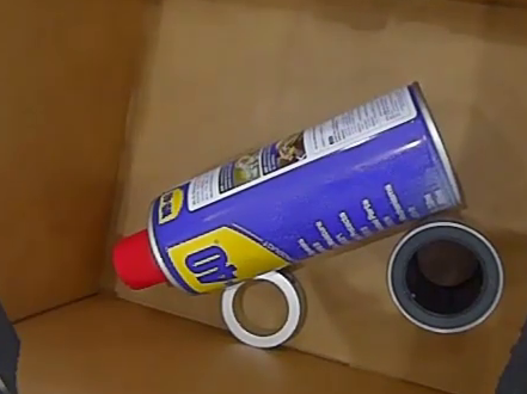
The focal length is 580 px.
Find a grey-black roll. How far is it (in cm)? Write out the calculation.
Location: (442, 275)
Endpoints: (387, 278), (503, 278)
Apparent size = 503 − 387 = 116 px
Physical size ≈ 5.2 cm
Distance from the camera = focal length × physical size ÷ apparent size = 580 × 5.2 ÷ 116 = 26.0 cm
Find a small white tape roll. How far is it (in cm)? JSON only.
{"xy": [264, 311], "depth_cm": 35.6}
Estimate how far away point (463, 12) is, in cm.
31.1
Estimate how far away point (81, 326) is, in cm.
32.7
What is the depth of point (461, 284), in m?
0.277
